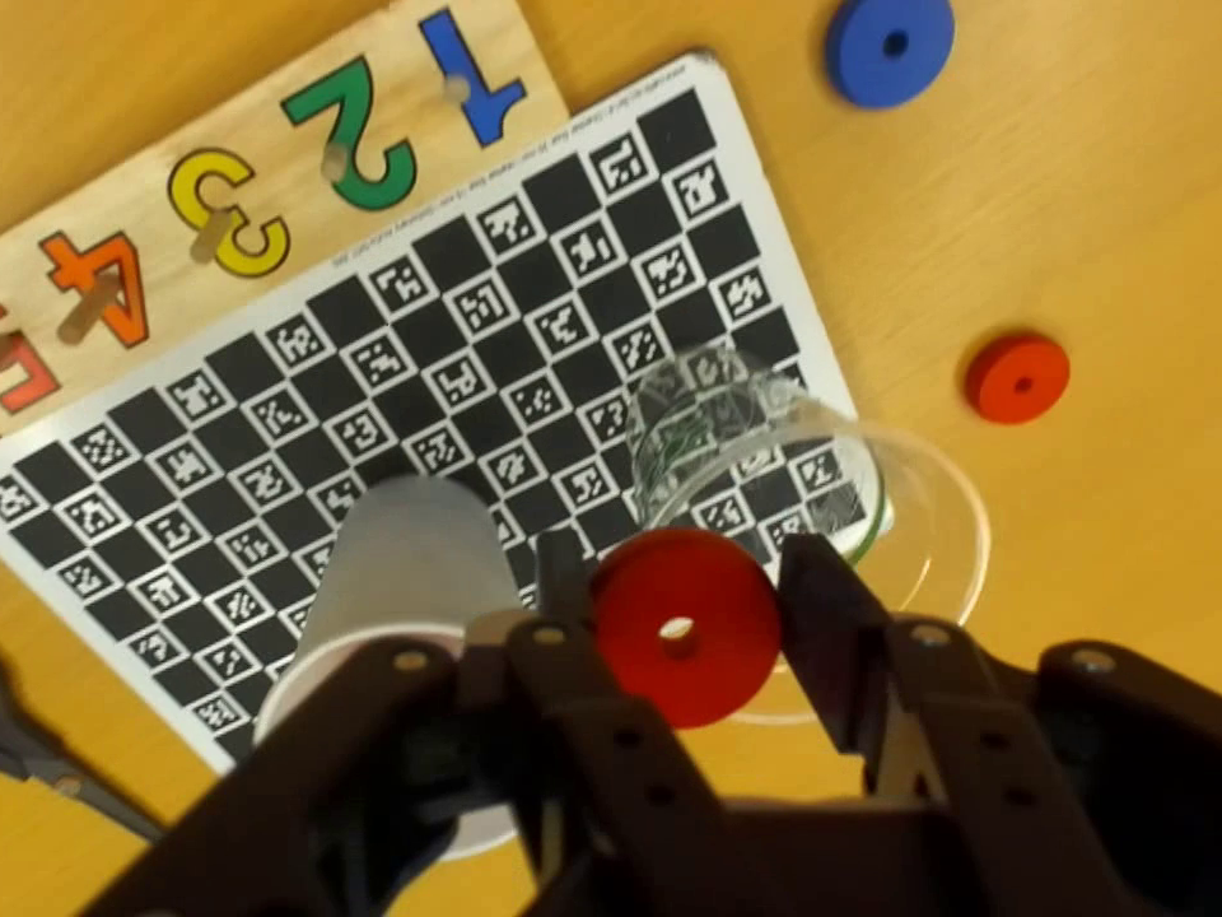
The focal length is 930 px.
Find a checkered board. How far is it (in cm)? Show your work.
Pixel: (441, 358)
Edge pixels: (71, 627), (784, 227)
Apparent span = sqrt((784 - 71)^2 + (627 - 227)^2) = 818 px
Actual span ≈ 29.8 cm
Distance from the camera = focal length * actual span / apparent span = 930 * 29.8 / 818 = 33.9 cm
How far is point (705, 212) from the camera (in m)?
0.303
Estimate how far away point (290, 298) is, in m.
0.304
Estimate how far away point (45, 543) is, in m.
0.340
